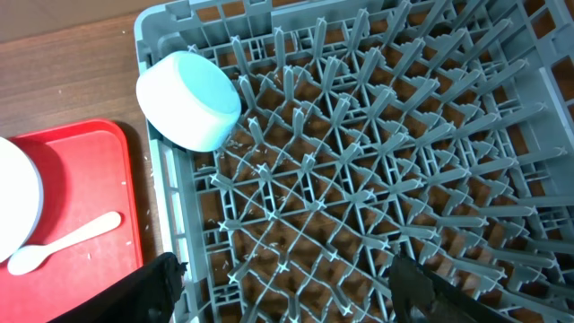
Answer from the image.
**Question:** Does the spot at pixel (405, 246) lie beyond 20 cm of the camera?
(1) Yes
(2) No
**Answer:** (1)

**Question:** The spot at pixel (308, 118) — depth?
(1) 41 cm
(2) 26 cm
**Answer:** (1)

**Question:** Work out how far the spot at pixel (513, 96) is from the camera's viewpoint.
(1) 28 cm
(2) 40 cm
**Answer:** (2)

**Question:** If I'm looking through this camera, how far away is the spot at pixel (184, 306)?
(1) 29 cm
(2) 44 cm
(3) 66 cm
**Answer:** (1)

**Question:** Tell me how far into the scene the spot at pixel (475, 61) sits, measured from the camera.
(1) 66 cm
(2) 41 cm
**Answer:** (2)

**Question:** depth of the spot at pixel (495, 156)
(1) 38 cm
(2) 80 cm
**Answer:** (1)

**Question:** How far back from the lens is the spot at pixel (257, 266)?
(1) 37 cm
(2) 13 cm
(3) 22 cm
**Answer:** (1)

